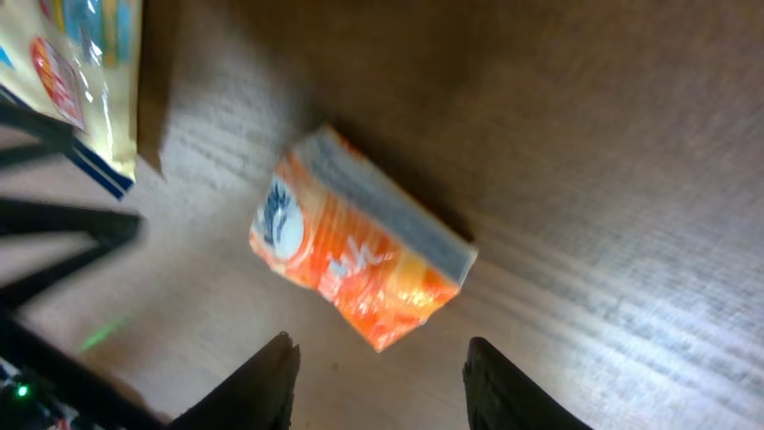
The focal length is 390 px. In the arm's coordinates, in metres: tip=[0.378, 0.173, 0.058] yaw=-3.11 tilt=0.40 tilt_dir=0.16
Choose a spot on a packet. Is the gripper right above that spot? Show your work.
Packet: at (346, 237)
Spot straight below the gripper: (421, 276)
Gap right in the image ≈ -0.026 m
Gap up in the image ≈ 0.009 m
Image right, in the arm's axes = (cos(yaw), sin(yaw)) = (cos(-3.11), sin(-3.11)) = (-1.000, -0.032)
Image up, in the arm's axes = (-sin(yaw), cos(yaw)) = (0.032, -1.000)
Move = gap right × image right + gap up × image up = -0.026 × (-1.000, -0.032) + 0.009 × (0.032, -1.000) = (0.026, -0.008) m
Target = tip + move = (0.378, 0.173) + (0.026, -0.008) = (0.404, 0.165) m
Distance to move = √(0.026² + (-0.008)²) = 0.027 m
Lined up (within 0.02 m)? 0.027 ≥ 0.02, so no
